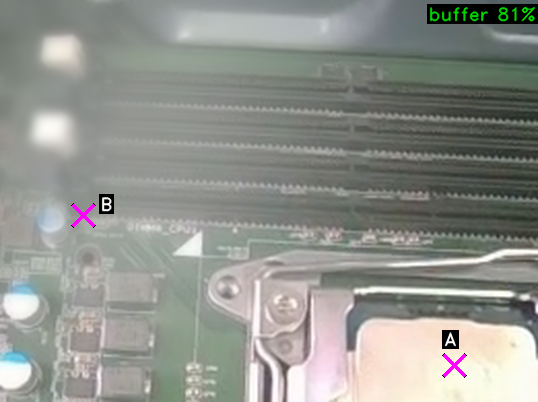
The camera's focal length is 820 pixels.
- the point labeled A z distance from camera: 0.174 m
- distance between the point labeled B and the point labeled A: 0.088 m
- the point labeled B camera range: 0.187 m
